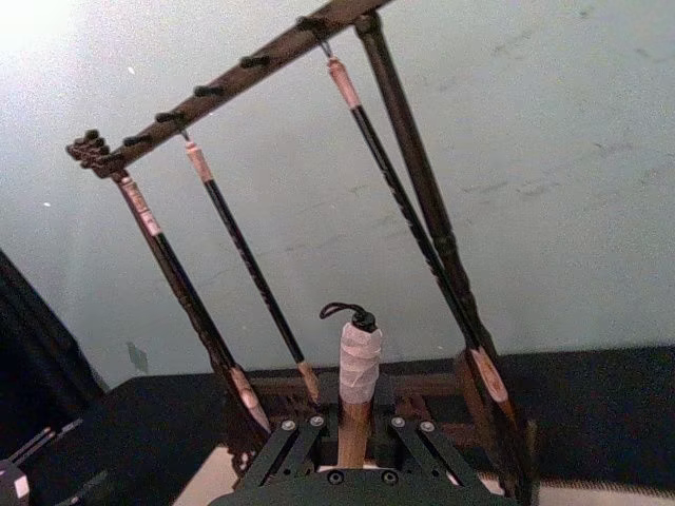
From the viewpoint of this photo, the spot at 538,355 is 417 mm away.
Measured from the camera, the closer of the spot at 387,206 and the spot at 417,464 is the spot at 417,464.
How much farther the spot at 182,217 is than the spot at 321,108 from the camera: 165 mm.
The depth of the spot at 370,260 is 466 mm.
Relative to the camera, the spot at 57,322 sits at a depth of 901 mm.
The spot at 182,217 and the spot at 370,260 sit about 277 mm from each other.
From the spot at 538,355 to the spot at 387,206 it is 215 mm.
